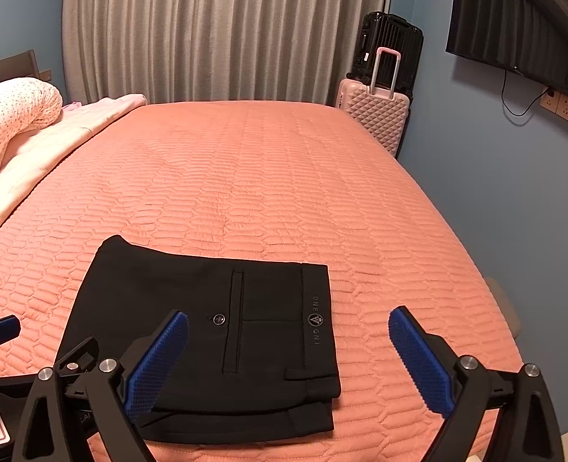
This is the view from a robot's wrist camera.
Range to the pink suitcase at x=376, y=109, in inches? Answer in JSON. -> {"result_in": 55.2}
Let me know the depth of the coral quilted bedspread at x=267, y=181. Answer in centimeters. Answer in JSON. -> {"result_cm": 57.9}
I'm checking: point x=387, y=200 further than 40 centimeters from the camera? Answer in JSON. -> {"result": true}
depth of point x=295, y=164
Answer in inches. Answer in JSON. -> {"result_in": 26.1}
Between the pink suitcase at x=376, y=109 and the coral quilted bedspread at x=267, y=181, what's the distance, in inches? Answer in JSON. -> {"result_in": 47.4}
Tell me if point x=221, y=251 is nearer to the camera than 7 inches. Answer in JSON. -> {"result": false}
